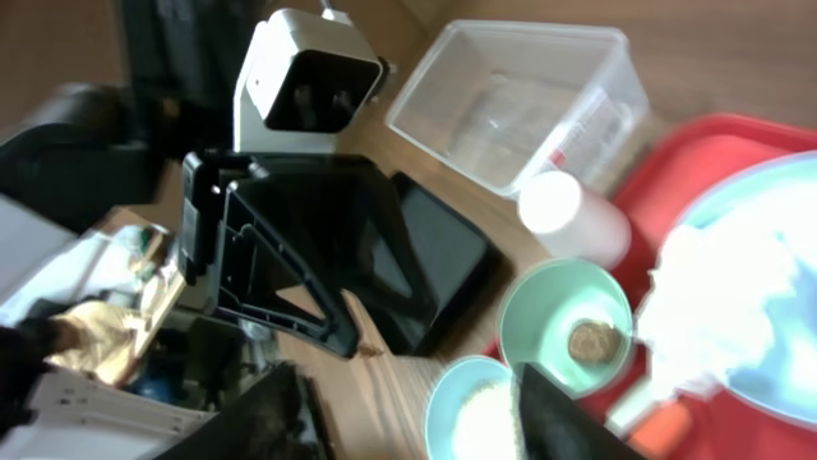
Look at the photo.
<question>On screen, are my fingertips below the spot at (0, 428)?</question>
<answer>no</answer>
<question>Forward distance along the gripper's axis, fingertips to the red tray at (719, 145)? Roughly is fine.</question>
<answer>11 inches</answer>
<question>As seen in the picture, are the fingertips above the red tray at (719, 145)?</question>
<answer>no</answer>
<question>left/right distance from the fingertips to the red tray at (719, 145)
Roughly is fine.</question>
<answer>right 11 inches</answer>
